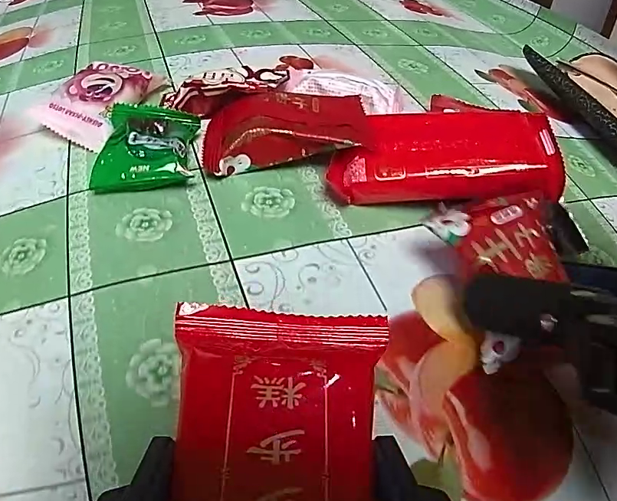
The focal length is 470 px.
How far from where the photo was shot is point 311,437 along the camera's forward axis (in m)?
0.11

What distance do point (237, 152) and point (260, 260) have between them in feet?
0.18

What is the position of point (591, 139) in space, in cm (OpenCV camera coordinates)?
(20.6, -8.8, 29.5)

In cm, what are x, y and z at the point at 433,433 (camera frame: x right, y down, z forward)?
(3.9, 5.4, 13.2)

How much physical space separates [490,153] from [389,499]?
5.83 inches

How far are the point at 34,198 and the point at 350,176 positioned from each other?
0.455 ft

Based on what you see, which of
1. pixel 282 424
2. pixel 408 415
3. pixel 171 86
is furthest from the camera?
pixel 171 86

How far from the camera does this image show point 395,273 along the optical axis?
6.92 inches

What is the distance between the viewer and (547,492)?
0.398 feet

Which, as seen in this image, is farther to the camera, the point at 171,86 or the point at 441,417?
the point at 171,86

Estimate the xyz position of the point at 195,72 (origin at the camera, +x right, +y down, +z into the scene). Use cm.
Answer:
(-6.8, -11.4, 27.6)

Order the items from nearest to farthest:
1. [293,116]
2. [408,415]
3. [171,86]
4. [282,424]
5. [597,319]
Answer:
[597,319], [282,424], [408,415], [293,116], [171,86]

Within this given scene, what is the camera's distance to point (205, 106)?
224 mm

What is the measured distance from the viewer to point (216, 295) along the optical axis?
15.9 cm

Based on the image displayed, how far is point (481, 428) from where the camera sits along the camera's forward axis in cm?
13.5

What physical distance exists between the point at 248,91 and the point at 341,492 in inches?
7.22

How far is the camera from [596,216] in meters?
0.23

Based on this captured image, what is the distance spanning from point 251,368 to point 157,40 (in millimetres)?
289

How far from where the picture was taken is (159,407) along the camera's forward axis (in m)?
0.13

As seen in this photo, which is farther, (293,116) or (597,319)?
(293,116)

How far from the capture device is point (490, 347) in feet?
0.48

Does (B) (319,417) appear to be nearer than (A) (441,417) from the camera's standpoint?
Yes

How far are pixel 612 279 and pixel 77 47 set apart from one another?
0.37 m
